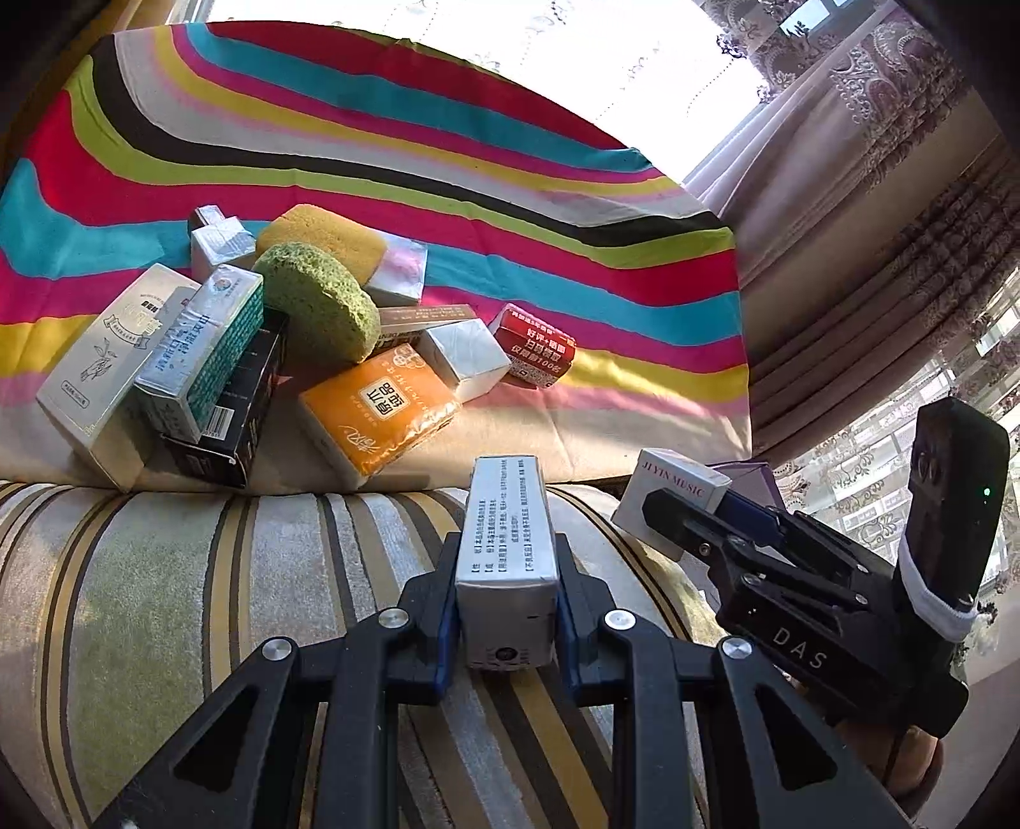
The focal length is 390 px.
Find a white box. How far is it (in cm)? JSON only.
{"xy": [508, 574], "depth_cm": 8.9}
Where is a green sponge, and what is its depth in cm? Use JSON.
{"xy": [335, 321], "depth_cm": 16.5}
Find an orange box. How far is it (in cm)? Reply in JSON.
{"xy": [380, 407], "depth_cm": 18.4}
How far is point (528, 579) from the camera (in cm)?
8.7
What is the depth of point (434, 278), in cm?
29.0
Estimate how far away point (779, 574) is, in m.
0.102
